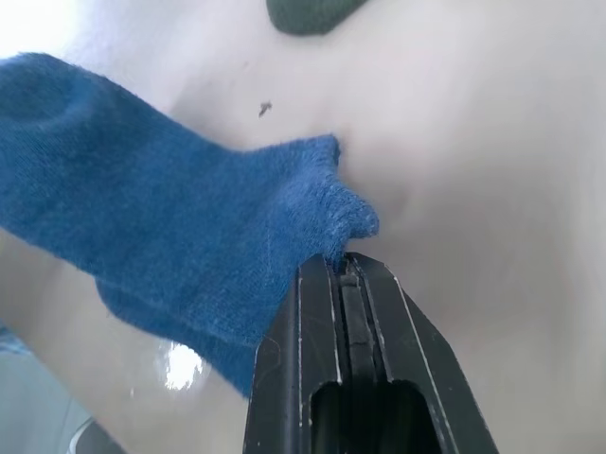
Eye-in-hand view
For this image, determine the depth of pixel (181, 242).
1) 13.2 centimetres 2) 20.9 centimetres
1)
Identify the one closer to the camera: pixel (359, 440) or pixel (275, 16).
1) pixel (359, 440) 2) pixel (275, 16)
1)
What's the distance to pixel (449, 92) from the camera position?
1) 15.0 centimetres 2) 4.8 centimetres 3) 8.5 centimetres
1)
From the viewpoint of this shot, is pixel (375, 144) under 10 centimetres away?
1) No 2) Yes
1)
Could you check which is nearer to the camera, pixel (89, 361) or pixel (577, 383)?
1) pixel (89, 361) 2) pixel (577, 383)
2)
distance pixel (359, 440) and pixel (375, 144)
1) 6.2 centimetres 2) 12.0 centimetres 3) 23.2 centimetres
2)
